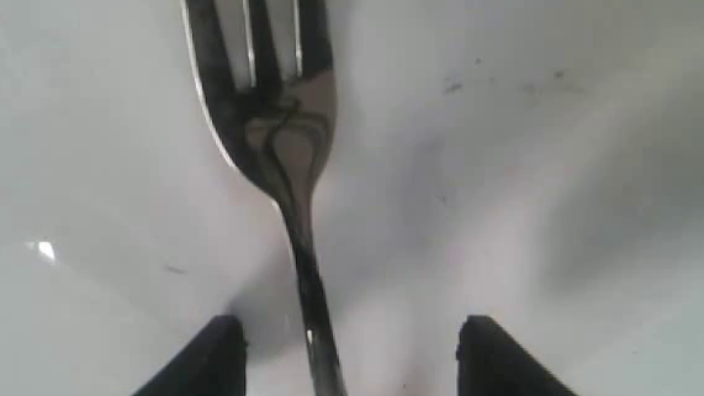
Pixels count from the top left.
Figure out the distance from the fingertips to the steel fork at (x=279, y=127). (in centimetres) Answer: I'd put it at 4.8 centimetres.
